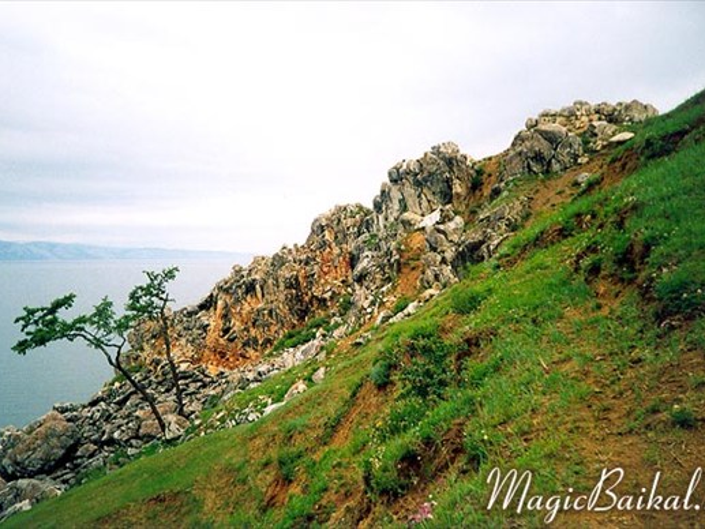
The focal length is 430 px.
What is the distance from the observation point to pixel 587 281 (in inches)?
476

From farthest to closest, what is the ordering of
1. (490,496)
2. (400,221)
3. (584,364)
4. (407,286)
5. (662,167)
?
(400,221), (407,286), (662,167), (584,364), (490,496)

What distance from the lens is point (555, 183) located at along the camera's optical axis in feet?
113

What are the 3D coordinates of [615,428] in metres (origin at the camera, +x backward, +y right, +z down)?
(-7.38, 4.42, 2.77)

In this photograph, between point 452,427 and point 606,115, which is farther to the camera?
point 606,115

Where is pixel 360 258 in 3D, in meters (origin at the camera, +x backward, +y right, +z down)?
(-50.23, 0.91, -0.71)

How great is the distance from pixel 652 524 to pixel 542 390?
3.27 m

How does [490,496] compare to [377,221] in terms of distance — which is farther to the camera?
[377,221]

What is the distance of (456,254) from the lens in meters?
33.1

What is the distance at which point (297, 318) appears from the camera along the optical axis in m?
55.1

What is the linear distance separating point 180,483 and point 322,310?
36047mm

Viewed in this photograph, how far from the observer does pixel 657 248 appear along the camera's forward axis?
1042cm

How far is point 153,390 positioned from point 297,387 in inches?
1180

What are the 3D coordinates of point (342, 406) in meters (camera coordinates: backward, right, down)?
(-15.44, -0.36, 5.18)

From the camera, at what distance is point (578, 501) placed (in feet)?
21.0

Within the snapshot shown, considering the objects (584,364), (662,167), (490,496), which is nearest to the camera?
(490,496)

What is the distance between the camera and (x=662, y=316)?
30.0 feet

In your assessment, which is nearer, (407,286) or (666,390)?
(666,390)

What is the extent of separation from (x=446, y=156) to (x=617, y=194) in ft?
106

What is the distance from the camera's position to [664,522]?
571 cm

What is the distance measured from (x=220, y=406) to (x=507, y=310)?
2984 centimetres

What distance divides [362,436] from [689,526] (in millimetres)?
8217

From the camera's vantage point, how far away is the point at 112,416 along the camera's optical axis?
42.9 meters
